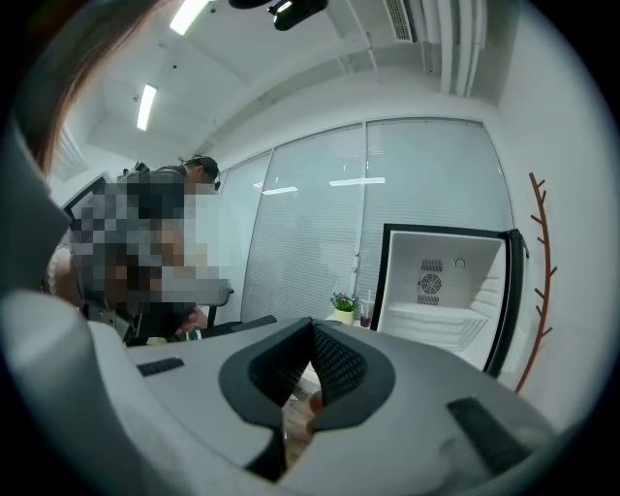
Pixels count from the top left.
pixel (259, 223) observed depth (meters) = 1.47
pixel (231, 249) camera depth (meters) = 1.65
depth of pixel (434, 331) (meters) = 0.43
